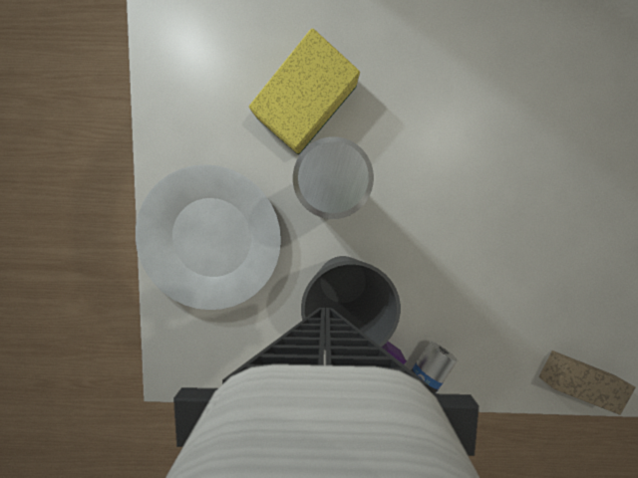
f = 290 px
Tell me how far it is between the spot at pixel (x=502, y=330) and the sponge seen at (x=305, y=92).
[A] 49.8 cm
[B] 33.5 cm
[B] 33.5 cm
Depth order question: does the can seen at (x=333, y=177) come after the battery seen at (x=435, y=365) going away from the camera?
[A] Yes
[B] No
[B] No
camera to the cup seen at (x=355, y=297) distance pls
[A] 32.7 cm
[B] 56.8 cm
[A] 32.7 cm
